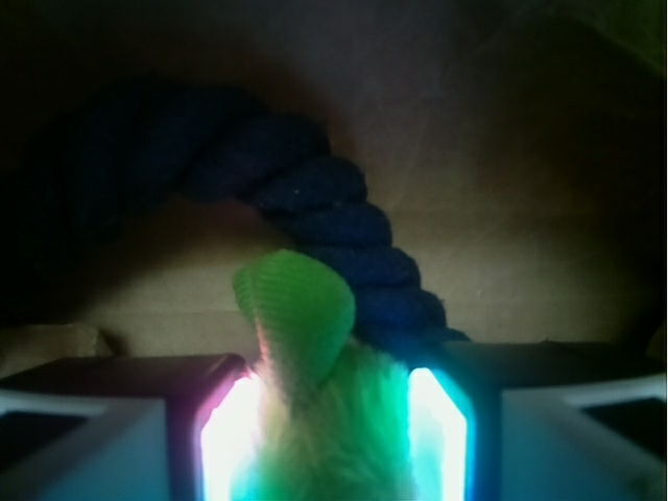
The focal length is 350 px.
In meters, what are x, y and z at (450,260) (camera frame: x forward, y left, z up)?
(0.086, -0.034, -0.001)

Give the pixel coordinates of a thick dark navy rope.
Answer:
[344,231]

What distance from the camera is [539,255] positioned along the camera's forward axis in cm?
8.8

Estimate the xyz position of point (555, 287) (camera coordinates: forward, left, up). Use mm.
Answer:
(90, -65, -9)

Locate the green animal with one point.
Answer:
(314, 419)

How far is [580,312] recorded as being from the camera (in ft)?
0.30

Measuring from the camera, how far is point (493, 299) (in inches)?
3.49

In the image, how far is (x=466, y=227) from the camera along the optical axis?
0.09 meters

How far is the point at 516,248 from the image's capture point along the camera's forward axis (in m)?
0.09

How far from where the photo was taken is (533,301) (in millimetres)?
90

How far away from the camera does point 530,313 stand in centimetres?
9.0

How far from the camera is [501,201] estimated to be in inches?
3.32
